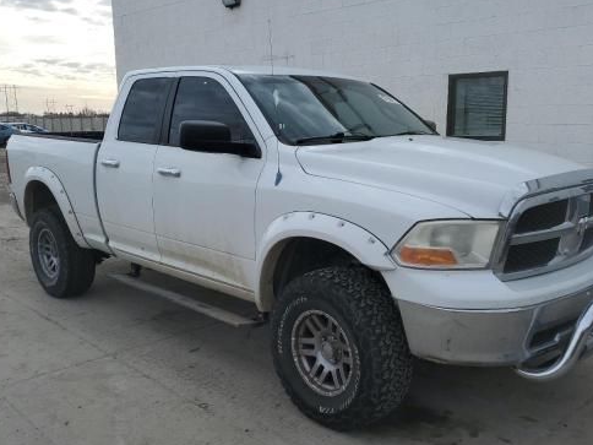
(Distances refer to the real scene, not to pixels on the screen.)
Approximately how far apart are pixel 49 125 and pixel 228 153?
4533 centimetres

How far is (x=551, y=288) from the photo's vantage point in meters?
2.97

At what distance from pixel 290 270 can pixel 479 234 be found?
1.30m

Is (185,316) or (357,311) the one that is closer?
(357,311)

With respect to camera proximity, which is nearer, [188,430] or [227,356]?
[188,430]

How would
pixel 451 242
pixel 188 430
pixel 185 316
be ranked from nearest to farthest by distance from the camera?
pixel 451 242 < pixel 188 430 < pixel 185 316

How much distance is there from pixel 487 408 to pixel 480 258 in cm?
127

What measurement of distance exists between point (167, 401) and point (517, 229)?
7.49 feet

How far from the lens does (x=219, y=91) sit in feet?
13.8

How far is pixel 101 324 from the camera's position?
17.1 ft

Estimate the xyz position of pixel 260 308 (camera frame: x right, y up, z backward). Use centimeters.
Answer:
(-22, -53, -386)

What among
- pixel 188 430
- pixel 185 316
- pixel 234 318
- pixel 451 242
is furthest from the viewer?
pixel 185 316

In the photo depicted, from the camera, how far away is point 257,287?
3770mm

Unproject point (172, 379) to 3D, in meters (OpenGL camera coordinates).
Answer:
(-0.82, -1.03, -4.13)

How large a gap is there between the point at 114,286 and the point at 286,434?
3.47 metres

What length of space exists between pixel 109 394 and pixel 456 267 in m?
2.32

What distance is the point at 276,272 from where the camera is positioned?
381cm

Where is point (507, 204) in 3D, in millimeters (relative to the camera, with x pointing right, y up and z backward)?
(976, 85, -2863)

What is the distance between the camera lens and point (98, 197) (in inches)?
199

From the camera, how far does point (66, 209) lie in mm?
5471

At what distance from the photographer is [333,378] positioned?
338cm

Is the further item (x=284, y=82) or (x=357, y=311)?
(x=284, y=82)

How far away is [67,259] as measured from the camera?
5.63 meters
